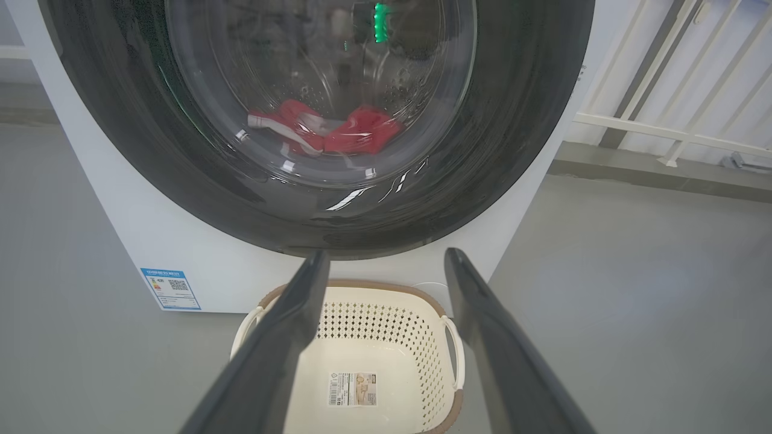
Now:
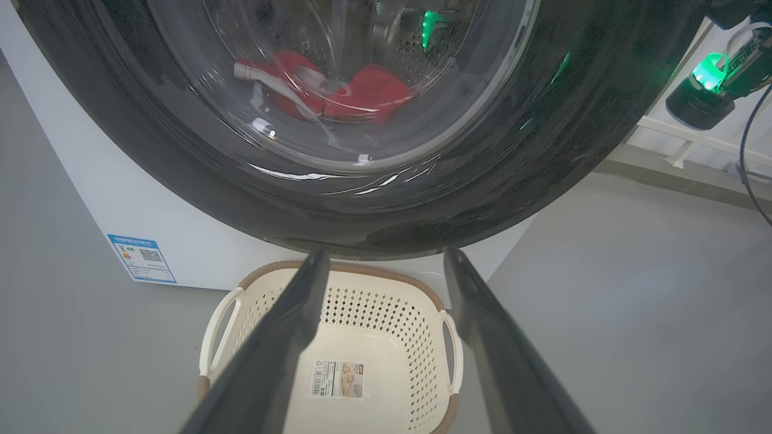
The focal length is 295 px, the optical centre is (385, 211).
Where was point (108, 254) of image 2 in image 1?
[137, 288]
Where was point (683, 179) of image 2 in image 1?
[678, 177]
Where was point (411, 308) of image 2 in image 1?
[416, 318]
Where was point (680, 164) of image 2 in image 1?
[673, 163]
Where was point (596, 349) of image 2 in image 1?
[600, 348]
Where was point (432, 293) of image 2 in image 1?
[434, 302]
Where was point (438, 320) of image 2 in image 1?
[441, 325]
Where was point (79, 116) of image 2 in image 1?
[121, 167]
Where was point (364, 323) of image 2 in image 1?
[374, 335]
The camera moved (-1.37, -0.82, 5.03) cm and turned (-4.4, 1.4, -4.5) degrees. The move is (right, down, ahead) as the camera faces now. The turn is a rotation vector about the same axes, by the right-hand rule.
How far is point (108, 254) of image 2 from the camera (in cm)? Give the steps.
Same point in image 1: (137, 288)
Lens distortion: too large to triangulate
Depth ≈ 52.4 cm
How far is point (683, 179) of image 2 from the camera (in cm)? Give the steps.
Same point in image 1: (678, 177)
Lens distortion: too large to triangulate
Depth ≈ 118.9 cm
